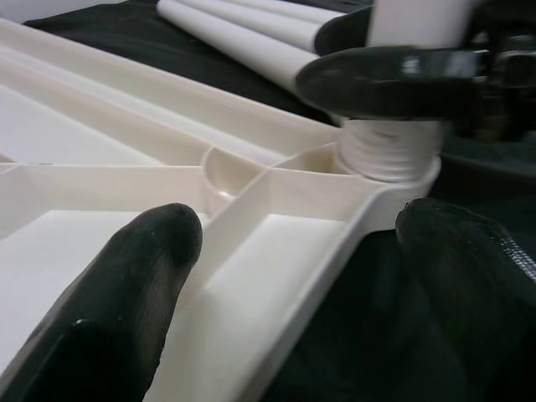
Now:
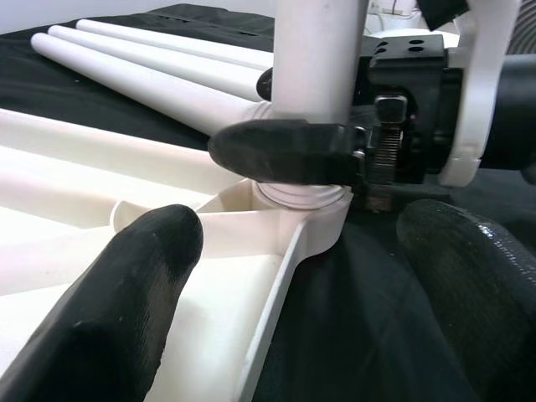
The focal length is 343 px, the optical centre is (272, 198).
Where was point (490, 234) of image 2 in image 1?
on the gripper
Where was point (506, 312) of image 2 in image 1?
on the gripper
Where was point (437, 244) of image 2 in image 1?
on the gripper
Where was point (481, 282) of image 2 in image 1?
on the gripper
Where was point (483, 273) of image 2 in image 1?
on the gripper
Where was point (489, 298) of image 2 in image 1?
on the gripper
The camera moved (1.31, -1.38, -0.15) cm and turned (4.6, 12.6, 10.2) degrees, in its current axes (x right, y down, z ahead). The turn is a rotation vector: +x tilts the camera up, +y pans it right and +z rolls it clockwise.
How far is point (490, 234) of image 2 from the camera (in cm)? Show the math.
In image 1: it moves with the camera, so can't triangulate
Depth by eye ≈ 7.0 cm
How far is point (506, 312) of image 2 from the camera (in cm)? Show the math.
In image 1: it moves with the camera, so can't triangulate
Depth by eye ≈ 6.0 cm
